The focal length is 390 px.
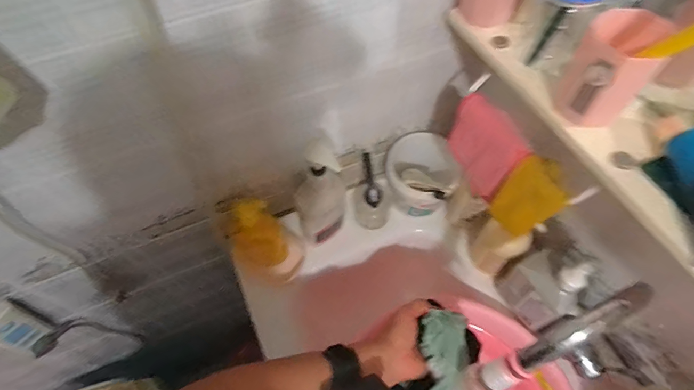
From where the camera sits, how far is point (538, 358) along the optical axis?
15.01 inches

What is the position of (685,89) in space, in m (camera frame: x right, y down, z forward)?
(0.358, -0.112, 0.417)

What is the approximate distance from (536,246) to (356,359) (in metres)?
0.342

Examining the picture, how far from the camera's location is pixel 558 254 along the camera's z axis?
60.1 cm

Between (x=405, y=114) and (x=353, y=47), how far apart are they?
20.0cm

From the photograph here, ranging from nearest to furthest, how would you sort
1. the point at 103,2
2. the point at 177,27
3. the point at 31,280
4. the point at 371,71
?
the point at 103,2, the point at 177,27, the point at 371,71, the point at 31,280

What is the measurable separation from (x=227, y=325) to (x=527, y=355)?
892mm

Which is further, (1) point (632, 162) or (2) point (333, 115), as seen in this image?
(2) point (333, 115)

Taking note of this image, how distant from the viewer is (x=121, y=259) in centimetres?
69.1

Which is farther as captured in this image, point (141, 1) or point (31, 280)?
point (31, 280)

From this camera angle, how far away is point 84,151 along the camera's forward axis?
18.92 inches

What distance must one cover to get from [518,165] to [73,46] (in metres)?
0.493

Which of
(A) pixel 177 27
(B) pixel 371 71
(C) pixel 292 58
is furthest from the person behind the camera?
(B) pixel 371 71

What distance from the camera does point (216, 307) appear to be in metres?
1.008

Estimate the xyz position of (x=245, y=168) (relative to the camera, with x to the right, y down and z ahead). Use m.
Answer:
(-0.158, -0.042, 0.616)

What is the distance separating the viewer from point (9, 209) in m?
0.507

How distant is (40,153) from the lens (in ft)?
1.494

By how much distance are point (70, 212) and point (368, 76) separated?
466mm

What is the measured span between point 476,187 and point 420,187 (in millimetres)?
144

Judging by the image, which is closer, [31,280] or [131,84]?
[131,84]

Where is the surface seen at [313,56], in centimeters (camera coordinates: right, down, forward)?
(-4.2, -17.6, 50.0)

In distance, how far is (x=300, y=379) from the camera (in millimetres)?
435

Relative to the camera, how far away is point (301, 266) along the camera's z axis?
742mm
